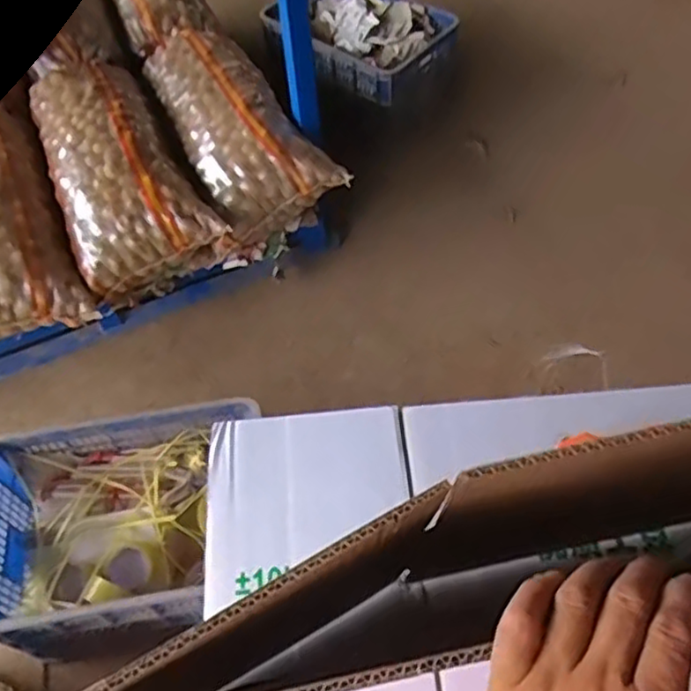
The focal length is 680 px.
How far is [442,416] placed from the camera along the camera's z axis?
849 mm

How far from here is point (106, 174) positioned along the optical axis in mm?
1556

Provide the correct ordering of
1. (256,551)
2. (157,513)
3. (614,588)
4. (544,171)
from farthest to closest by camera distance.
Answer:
(544,171) > (157,513) > (256,551) > (614,588)

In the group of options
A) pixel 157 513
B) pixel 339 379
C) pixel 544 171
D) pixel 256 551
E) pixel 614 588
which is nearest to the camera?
pixel 614 588

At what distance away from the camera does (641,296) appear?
74.32 inches

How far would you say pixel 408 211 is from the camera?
78.91 inches

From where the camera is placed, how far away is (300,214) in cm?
171.7

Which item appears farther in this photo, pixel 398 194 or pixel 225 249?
pixel 398 194

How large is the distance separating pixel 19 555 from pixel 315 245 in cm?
110.4

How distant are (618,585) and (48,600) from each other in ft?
4.02

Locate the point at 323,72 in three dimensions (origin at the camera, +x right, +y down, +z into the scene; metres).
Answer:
(-0.067, -0.817, 2.035)

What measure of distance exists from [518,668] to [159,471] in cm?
114.5

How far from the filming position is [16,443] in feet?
4.23

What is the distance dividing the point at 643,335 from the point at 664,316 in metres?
0.07

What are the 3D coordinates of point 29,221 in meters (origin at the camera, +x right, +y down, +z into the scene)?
(-0.713, -0.280, 1.534)

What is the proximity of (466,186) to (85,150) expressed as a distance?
41.26 inches

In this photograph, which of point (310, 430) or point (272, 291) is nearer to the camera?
point (310, 430)

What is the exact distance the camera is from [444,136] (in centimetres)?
208.8

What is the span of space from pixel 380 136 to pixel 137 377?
3.348 feet

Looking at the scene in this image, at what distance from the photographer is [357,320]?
5.747 ft

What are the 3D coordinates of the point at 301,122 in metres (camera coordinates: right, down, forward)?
(-0.106, -0.539, 1.646)

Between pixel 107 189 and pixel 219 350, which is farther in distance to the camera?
pixel 219 350

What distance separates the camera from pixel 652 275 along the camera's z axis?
1873mm
